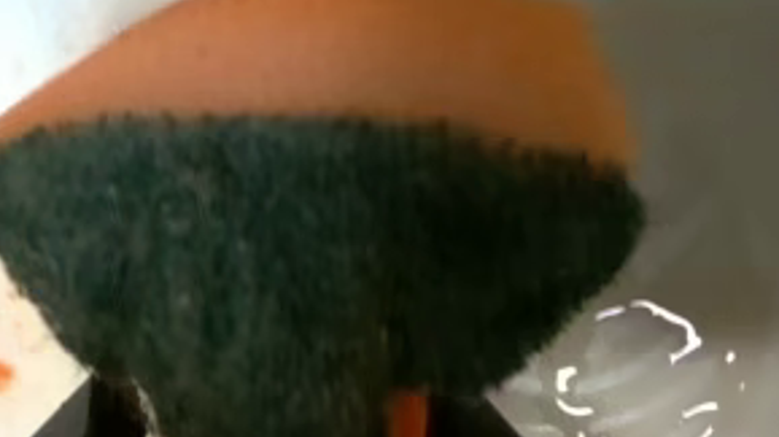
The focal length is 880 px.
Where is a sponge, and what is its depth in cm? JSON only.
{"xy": [308, 203], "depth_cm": 7.8}
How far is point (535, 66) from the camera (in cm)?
8.7
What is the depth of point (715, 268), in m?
0.103
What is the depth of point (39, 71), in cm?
8.6
